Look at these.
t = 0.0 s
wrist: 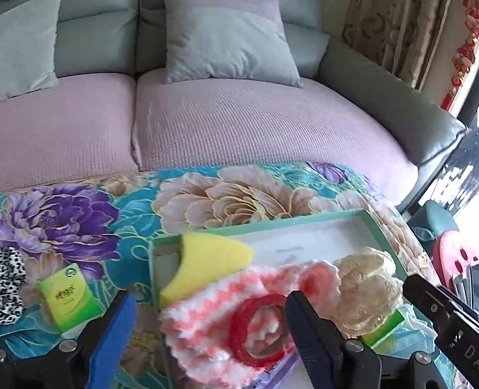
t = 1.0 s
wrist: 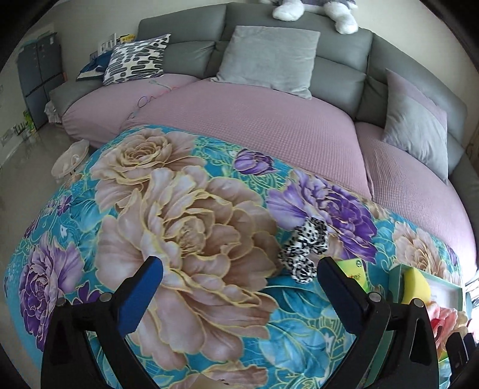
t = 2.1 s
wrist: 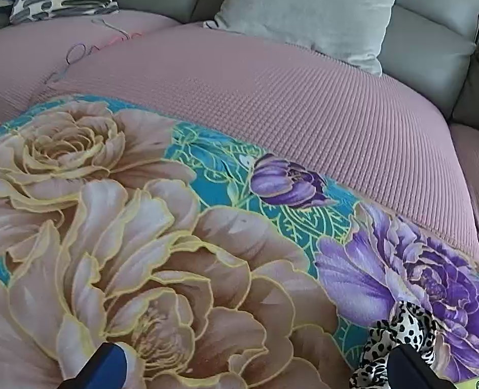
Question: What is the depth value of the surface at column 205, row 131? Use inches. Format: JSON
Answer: {"answer_in": 13.2}

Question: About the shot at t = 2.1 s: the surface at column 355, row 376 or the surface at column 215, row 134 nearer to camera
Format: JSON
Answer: {"answer": "surface at column 355, row 376"}

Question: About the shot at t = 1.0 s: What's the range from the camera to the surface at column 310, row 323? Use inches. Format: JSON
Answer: {"answer_in": 6.9}

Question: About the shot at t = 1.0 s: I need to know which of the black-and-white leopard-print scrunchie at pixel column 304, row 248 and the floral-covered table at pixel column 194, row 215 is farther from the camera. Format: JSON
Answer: {"answer": "floral-covered table"}

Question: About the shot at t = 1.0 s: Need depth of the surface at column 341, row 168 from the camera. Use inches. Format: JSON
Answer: {"answer_in": 14.3}

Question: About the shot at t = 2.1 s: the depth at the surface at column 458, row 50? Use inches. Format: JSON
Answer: {"answer_in": 24.4}

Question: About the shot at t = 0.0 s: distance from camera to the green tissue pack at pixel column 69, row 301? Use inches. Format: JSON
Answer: {"answer_in": 7.1}

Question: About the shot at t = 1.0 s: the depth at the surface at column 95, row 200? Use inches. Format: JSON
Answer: {"answer_in": 9.5}

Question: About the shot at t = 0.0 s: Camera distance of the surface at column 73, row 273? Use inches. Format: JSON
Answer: {"answer_in": 7.9}

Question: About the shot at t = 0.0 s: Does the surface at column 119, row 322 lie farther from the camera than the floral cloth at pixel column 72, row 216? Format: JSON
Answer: {"answer": false}

